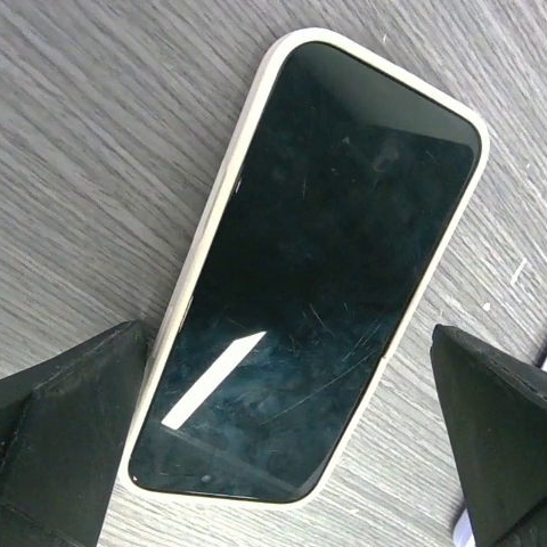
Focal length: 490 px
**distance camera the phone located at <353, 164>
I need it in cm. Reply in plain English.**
14.3 cm.

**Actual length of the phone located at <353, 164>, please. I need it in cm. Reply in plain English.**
Somewhere around 15.1 cm.

